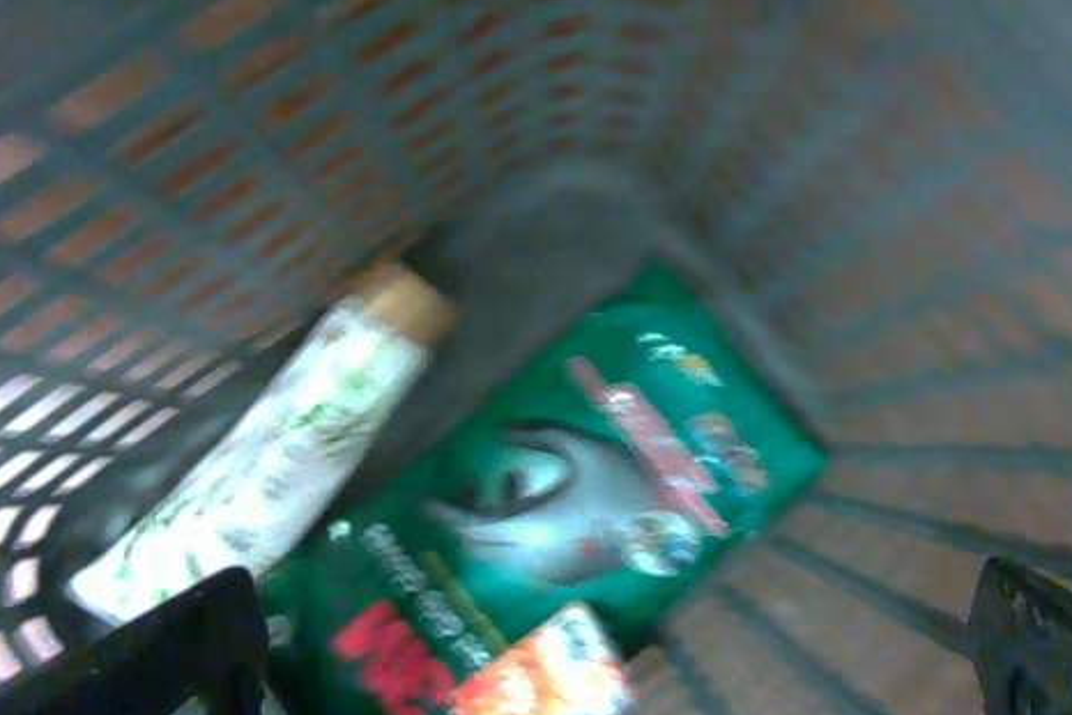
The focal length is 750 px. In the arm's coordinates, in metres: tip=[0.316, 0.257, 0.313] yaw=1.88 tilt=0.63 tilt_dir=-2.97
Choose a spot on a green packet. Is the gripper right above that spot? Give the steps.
Green packet: pixel (629, 458)
Where the gripper would land: (562, 506)
Error right in the image ≈ 0.033 m
Error up in the image ≈ 0.024 m
Image right, in the arm's axes = (cos(yaw), sin(yaw)) = (cos(1.88), sin(1.88)) = (-0.304, 0.953)
Image up, in the arm's axes = (-sin(yaw), cos(yaw)) = (-0.953, -0.304)
Move = error right · image right + error up · image up = 0.033 · (-0.304, 0.953) + 0.024 · (-0.953, -0.304) = (-0.033, 0.024) m
New position = tip + move = (0.316, 0.257) + (-0.033, 0.024) = (0.283, 0.281) m
Length of the move = √((-0.033)² + 0.024²) = 0.041 m
Lined up (within 0.02 m)? 0.041 ≥ 0.02, so no
